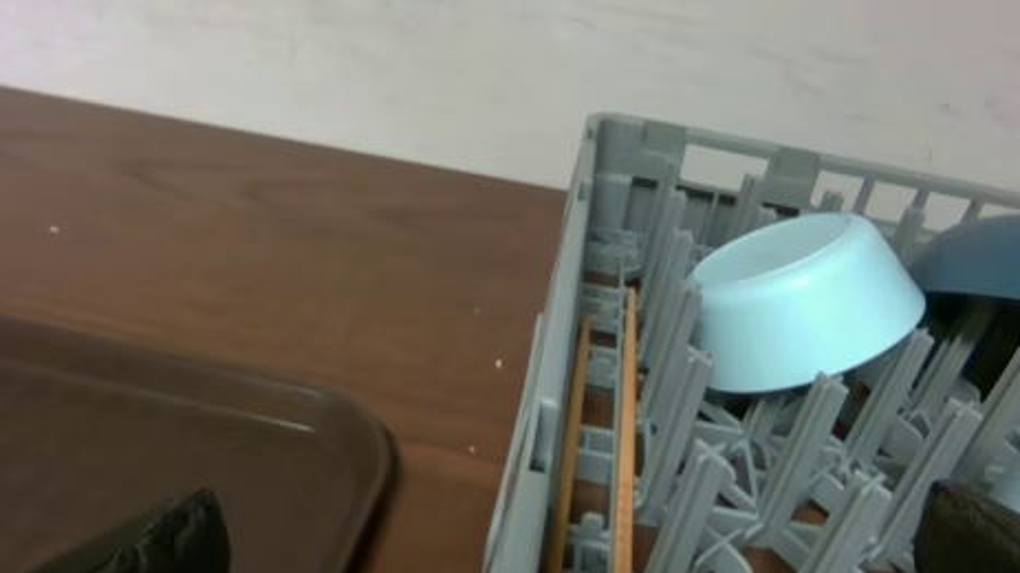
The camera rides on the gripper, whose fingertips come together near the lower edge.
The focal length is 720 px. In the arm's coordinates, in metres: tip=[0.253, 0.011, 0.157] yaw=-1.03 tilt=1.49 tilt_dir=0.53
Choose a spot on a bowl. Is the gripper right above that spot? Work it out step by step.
Bowl: pixel (814, 300)
Going straight down, the gripper lands: below the image
Error right in the image ~ 0.123 m
Error up in the image ~ 0.205 m
Image right, in the arm's axes = (cos(yaw), sin(yaw)) = (cos(-1.03), sin(-1.03)) = (0.515, -0.857)
Image up, in the arm's axes = (-sin(yaw), cos(yaw)) = (0.857, 0.515)
Move = error right * image right + error up * image up = 0.123 * (0.515, -0.857) + 0.205 * (0.857, 0.515) = (0.239, 0.000) m
New position = tip + move = (0.253, 0.011) + (0.239, 0.000) = (0.492, 0.011) m
Distance to move = sqrt(0.239**2 + 0.000**2) = 0.239 m
Lined up (within 0.02 m)? 0.239 >= 0.02, so no
